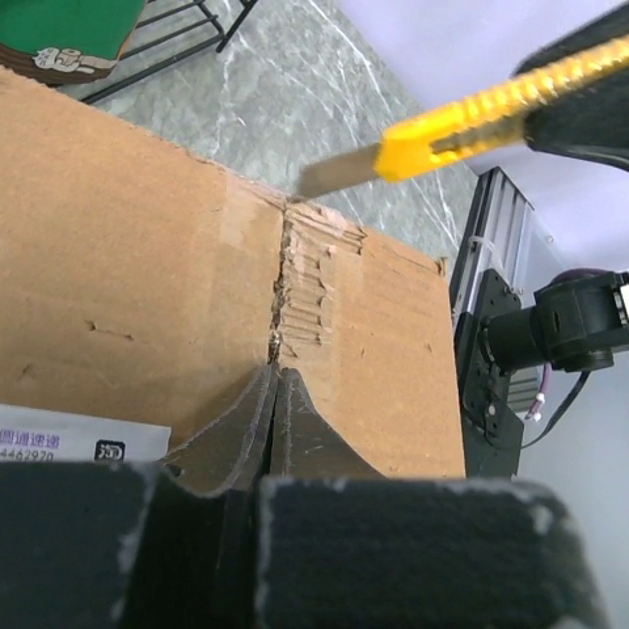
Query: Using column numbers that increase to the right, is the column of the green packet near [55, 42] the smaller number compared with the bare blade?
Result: yes
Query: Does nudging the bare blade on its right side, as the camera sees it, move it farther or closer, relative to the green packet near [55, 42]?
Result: closer
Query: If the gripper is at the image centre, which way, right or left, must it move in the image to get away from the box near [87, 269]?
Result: right
